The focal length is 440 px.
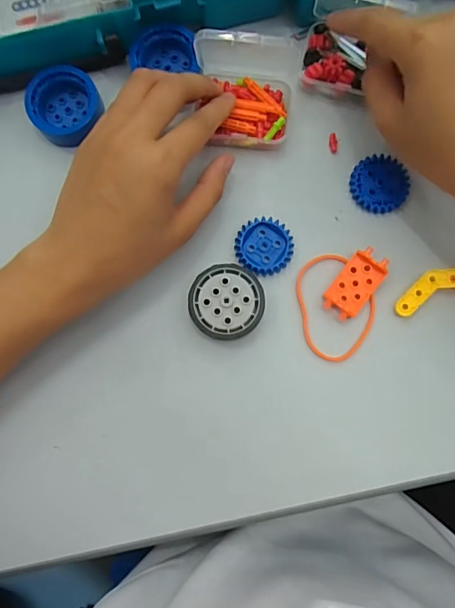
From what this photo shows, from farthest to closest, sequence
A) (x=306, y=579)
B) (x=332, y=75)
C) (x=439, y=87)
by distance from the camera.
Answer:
(x=332, y=75)
(x=306, y=579)
(x=439, y=87)

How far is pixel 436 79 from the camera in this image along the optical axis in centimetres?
22.5

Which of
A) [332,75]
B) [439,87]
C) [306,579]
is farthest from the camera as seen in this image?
[332,75]

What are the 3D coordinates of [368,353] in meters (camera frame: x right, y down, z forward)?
(0.095, 0.033, 0.294)

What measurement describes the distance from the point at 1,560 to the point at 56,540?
0.035m

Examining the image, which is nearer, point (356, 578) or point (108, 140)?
point (108, 140)

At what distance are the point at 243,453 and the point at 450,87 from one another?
9.61 inches

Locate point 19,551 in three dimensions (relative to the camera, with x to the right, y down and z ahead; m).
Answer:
(-0.136, 0.162, 0.287)

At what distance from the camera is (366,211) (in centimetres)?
30.4

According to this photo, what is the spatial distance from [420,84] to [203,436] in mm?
246

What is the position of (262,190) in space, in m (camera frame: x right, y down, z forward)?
(0.025, -0.079, 0.306)

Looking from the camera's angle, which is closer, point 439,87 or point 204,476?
point 439,87

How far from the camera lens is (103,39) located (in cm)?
28.8

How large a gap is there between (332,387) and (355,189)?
13.5 cm

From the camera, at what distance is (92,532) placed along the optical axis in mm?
292

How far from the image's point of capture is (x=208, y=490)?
292 millimetres

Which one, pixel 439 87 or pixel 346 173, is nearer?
pixel 439 87

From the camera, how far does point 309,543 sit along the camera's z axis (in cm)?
32.4

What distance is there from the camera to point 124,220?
0.245m

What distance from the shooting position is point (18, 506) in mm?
289

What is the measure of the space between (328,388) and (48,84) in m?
0.282

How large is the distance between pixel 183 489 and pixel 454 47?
11.78 inches

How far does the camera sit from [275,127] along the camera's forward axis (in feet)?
0.976
